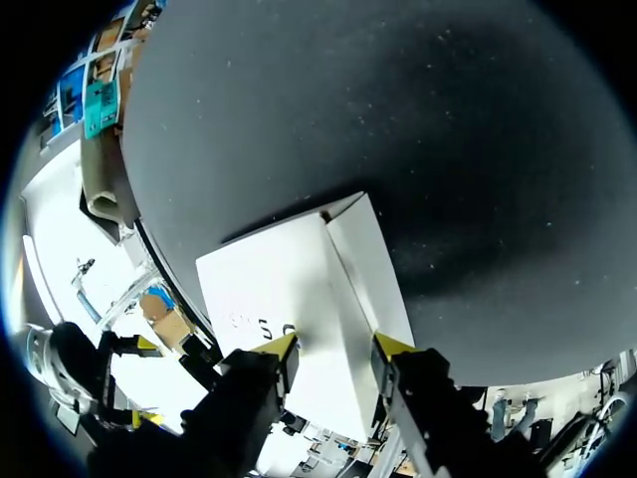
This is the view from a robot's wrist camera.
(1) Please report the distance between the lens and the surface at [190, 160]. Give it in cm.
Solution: It's roughly 17.4 centimetres from the lens.
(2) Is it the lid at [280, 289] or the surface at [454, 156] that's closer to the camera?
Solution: The surface at [454, 156] sits closer.
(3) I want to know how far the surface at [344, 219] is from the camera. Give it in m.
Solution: 0.095 metres from the camera.
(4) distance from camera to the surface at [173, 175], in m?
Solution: The depth is 0.212 metres.
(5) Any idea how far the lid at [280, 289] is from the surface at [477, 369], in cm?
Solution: About 18.9 centimetres, straight-line.
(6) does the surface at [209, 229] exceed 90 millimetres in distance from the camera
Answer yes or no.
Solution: yes
